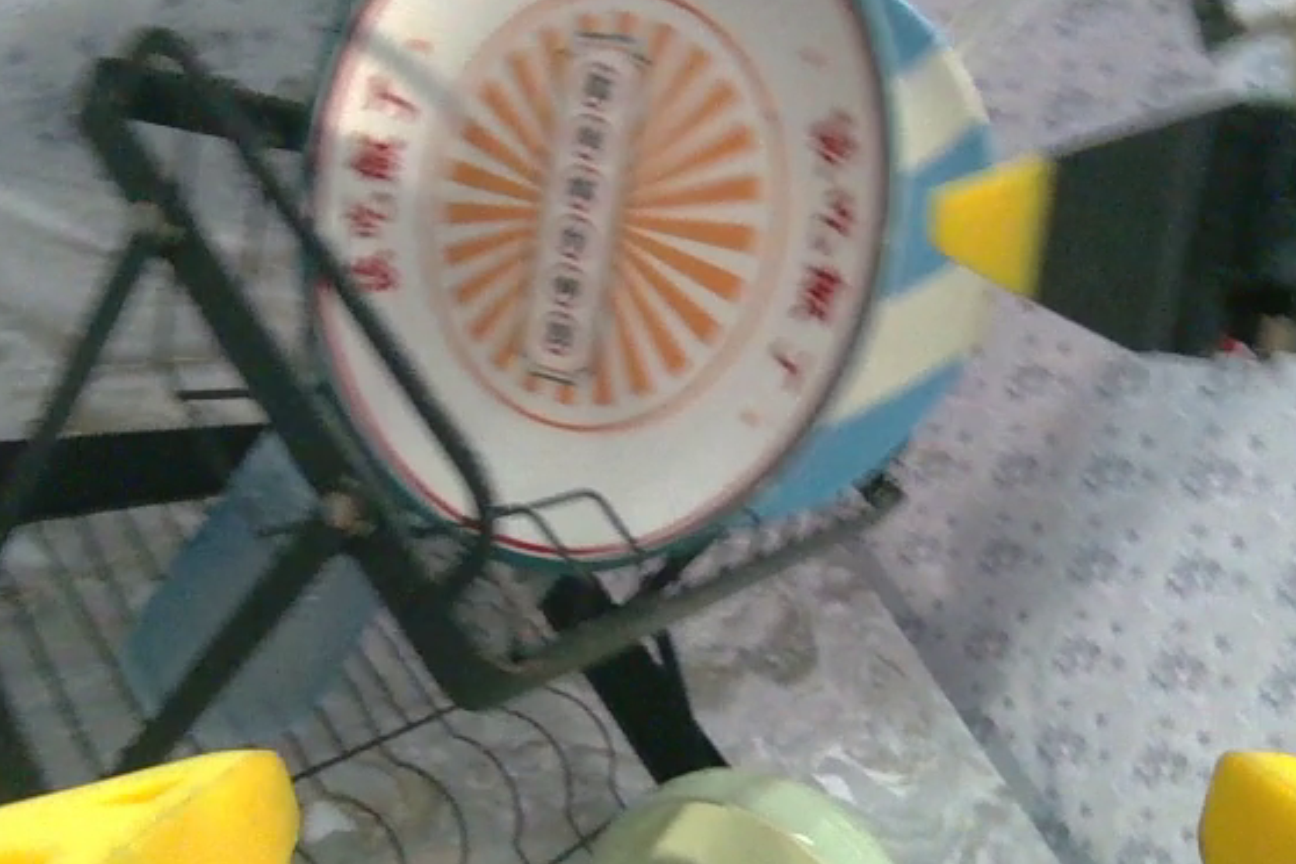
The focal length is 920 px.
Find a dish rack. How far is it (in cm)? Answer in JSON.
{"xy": [59, 530], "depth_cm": 40.7}
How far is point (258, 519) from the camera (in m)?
0.319
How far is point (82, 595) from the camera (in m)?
0.396
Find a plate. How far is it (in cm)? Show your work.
Position in the image: (932, 314)
Edges: (856, 481), (948, 44)
Size in pixels = √((948 - 856)² + (481 - 44)²) = 447 px
True size ≈ 14.1 cm
Depth = focal length × true size / size in pixels = 920 × 14.1 / 447 = 29.0 cm
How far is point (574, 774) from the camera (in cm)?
48.6
